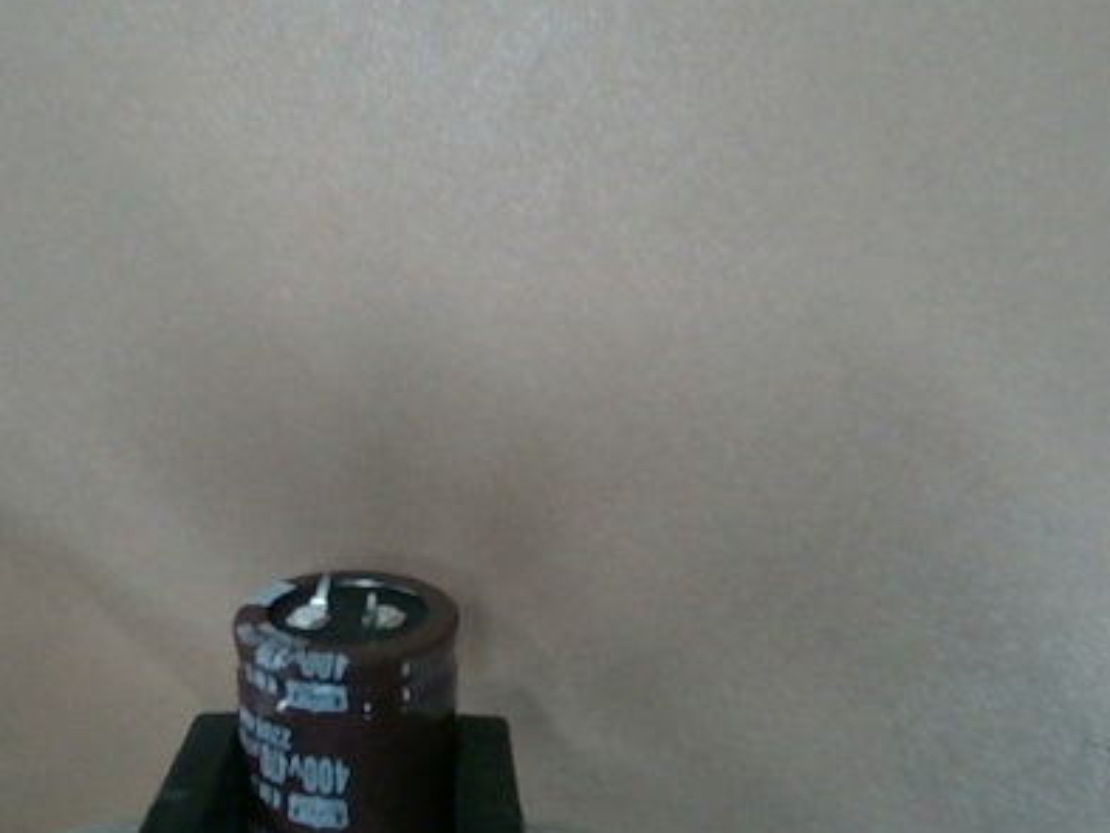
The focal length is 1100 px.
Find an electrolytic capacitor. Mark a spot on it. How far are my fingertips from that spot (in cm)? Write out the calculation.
Where the fingertips would meet: at (346, 818), depth ≈ 16.4 cm
Electrolytic capacitor: at (343, 760), depth ≈ 13.7 cm
Forward = object depth − fingertip depth = 13.7 − 16.4 = -2.7 cm
Right of the fingertips ≈ 0.1 cm
Down from the fingertips ≈ -1.7 cm
Distance = √(forward² + right² + down²) = √((-2.7)² + 0.1² + (-1.7)²) = 3.2 cm
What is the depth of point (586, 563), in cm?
17.7
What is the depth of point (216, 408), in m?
0.184
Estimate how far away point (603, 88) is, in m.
0.169
